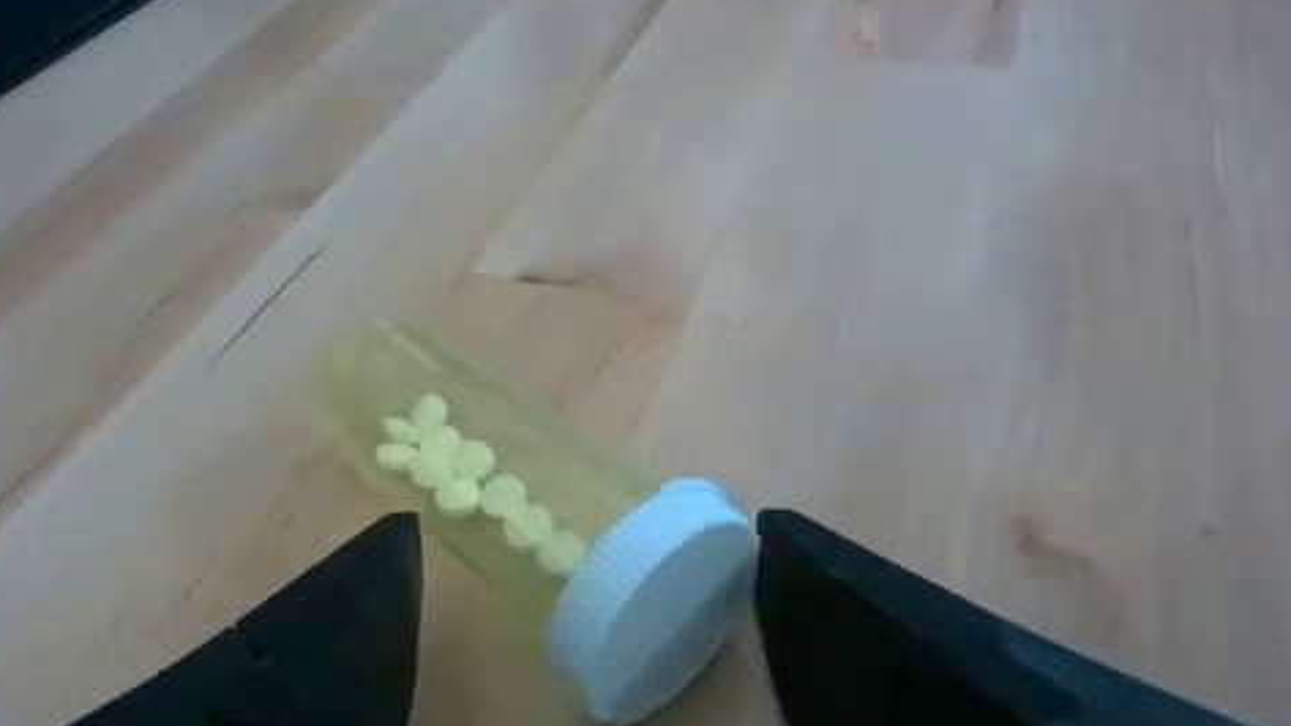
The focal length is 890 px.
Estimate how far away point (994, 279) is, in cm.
15.3
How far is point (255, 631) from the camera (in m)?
0.07
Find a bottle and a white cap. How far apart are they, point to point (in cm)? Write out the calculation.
Bottle: at (612, 552), depth ≈ 10.0 cm
White cap: at (642, 623), depth ≈ 10.0 cm
Offset in the image plane ≈ 0.9 cm
Depth offset = 10.0 - 10.0 = 0.0 cm
Distance = sqrt(offset in the image plane^2 + depth offset^2) = sqrt(0.9^2 + 0.0^2) = 0.9 cm
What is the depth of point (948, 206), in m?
0.17
